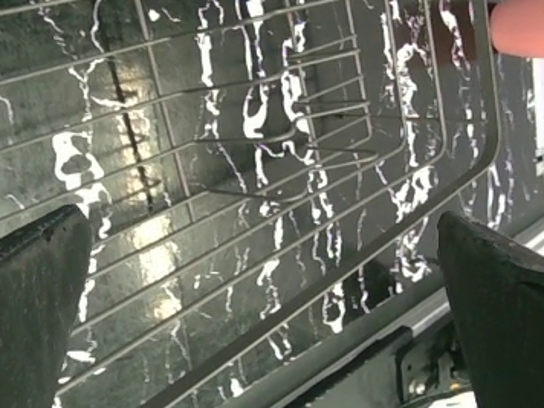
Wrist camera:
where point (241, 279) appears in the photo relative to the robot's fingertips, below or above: below
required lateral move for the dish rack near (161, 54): left
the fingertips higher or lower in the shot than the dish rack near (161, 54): lower
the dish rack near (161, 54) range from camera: 352 mm
